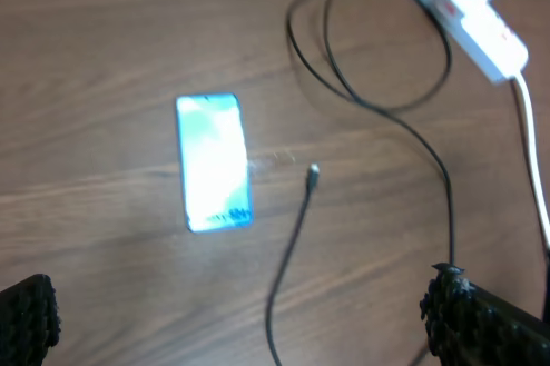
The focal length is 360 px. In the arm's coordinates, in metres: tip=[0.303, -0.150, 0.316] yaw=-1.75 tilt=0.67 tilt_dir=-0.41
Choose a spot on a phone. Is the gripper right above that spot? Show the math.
Phone: pixel (210, 134)
Going straight down, the gripper lands at: (177, 250)
Gap right in the picture: about 0.036 m
Gap up in the picture: about 0.134 m
Picture right, in the arm's axes = (cos(yaw), sin(yaw)) = (cos(-1.75), sin(-1.75)) = (-0.178, -0.984)
Picture up, in the arm's axes = (-sin(yaw), cos(yaw)) = (0.984, -0.178)
Move = gap right * picture right + gap up * picture up = 0.036 * (-0.178, -0.984) + 0.134 * (0.984, -0.178) = (0.125, -0.059) m
New position = tip + move = (0.303, -0.150) + (0.125, -0.059) = (0.428, -0.209) m
Distance to move = sqrt(0.125^2 + (-0.059)^2) = 0.138 m
Lined up (within 0.02 m)? 0.138 >= 0.02, so no
